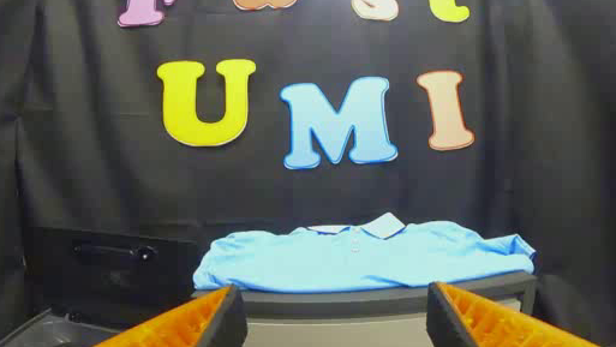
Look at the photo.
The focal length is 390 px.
<question>I wonder if the point at (48, 190) is further away from the camera than the light blue polo shirt at pixel (362, 255).
(1) Yes (2) No</question>
<answer>(1)</answer>
<question>How far does the camera sit from the point at (162, 303)?
(1) 65 centimetres (2) 256 centimetres (3) 129 centimetres</question>
<answer>(1)</answer>
<question>Can you tell how far the point at (211, 177) is from the camera?
(1) 32 centimetres (2) 230 centimetres (3) 120 centimetres (4) 62 centimetres</question>
<answer>(3)</answer>
